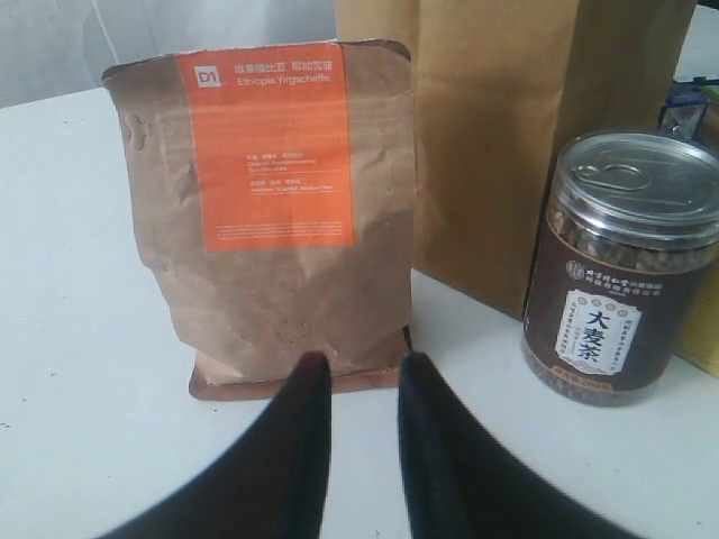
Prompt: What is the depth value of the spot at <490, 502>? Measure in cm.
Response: 6.6 cm

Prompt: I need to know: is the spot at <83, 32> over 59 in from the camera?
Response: no

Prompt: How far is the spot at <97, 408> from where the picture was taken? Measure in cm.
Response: 30.1 cm

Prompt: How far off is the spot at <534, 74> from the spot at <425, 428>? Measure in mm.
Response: 204 mm

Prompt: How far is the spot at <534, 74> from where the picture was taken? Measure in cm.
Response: 24.7 cm

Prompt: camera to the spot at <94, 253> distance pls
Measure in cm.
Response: 40.9 cm

